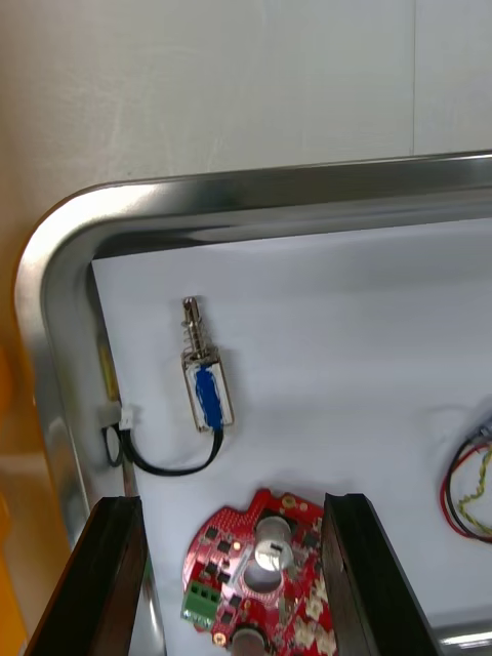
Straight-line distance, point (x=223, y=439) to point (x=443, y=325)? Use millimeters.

106mm or so.

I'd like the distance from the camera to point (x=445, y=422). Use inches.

Roughly 7.2in from the viewpoint.

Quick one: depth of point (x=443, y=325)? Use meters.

Estimated at 0.172m.

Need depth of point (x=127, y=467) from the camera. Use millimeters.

The camera is 172mm from point (x=127, y=467).

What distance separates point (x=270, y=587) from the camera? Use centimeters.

About 19.0cm from the camera.

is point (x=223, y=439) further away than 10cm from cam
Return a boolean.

true

